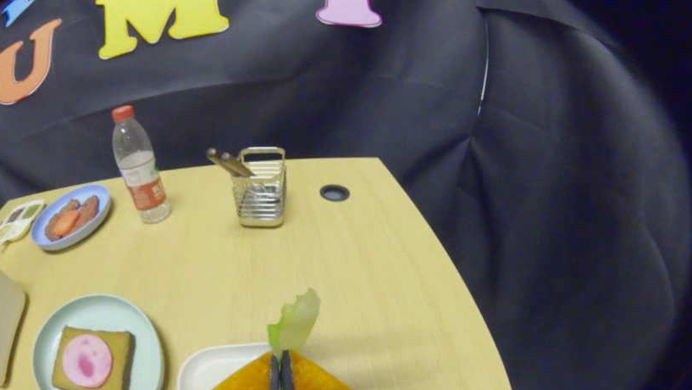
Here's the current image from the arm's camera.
> closer one? the white tray near (208,372) / the wooden table near (382,281)
Return JSON.
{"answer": "white tray"}
> closer one? the point at (182,115) / the point at (100,362)
Return JSON.
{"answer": "point at (100,362)"}
> closer one? the point at (106,325) / the point at (416,119)
Return JSON.
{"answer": "point at (106,325)"}
> closer one? the point at (432,151) / the point at (415,342)
Return JSON.
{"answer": "point at (415,342)"}
> closer one? the light blue plate near (101,361) / the point at (198,164)
Return JSON.
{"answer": "light blue plate near (101,361)"}
> How far is the wooden table near (382,281) away from the white tray near (208,372) in cm? Return JSON.
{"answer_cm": 24.8}
> Find the real distance, not the image one, between the point at (100,362) and the light blue plate near (101,361). Report lengths in cm. Return JSON.
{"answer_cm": 0.2}
> Measure the point at (415,342) to the point at (432,151), straight line. Report lengths in cm. Return JSON.
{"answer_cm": 70.4}
